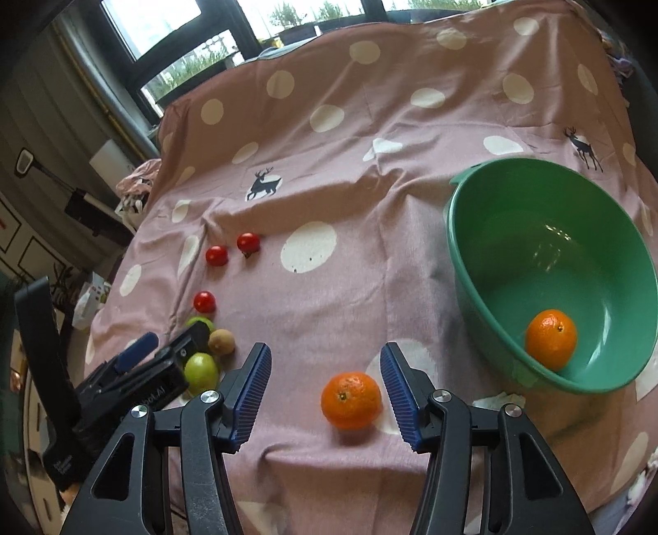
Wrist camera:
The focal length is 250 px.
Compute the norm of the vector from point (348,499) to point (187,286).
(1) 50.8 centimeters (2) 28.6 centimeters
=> (2)
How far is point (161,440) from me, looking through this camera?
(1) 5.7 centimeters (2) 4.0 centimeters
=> (1)
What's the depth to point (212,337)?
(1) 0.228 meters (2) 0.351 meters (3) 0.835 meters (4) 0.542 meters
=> (1)
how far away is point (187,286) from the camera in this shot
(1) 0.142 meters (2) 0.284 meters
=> (2)
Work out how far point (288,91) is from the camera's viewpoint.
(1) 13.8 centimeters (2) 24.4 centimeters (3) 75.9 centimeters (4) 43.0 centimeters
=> (4)
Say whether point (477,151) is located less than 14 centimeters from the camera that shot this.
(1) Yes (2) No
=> (2)
